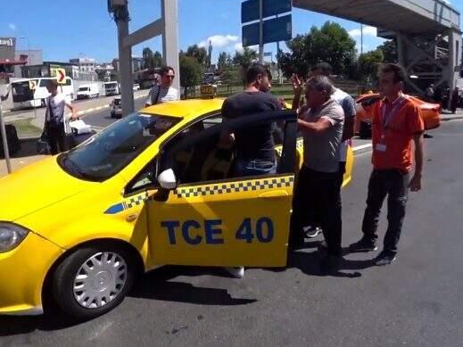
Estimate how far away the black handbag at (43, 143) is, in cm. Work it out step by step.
Endpoints: (43, 130), (43, 154)
Real size: about 32.6 cm
Size in pixels = 154 - 130 = 24 px
Focal length: about 410 px
Depth = focal length * real size / size in pixels = 410 * 32.6 / 24 = 556.9 cm
